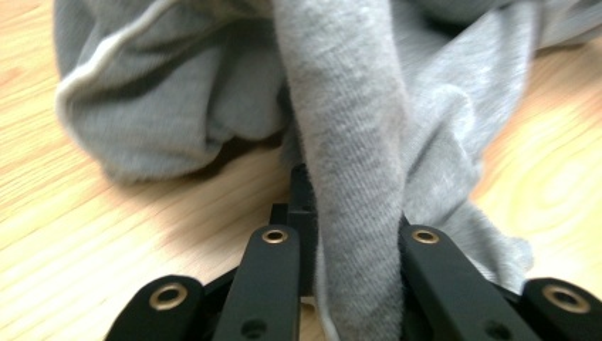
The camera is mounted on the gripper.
The actual distance between the spot at (37, 310) and the spot at (178, 216) is close to 6cm.
The front-to-back separation from the spot at (131, 68) back to the spot at (178, 216) is 5cm.
The z-distance from the camera to the spot at (533, 162) is 15cm.
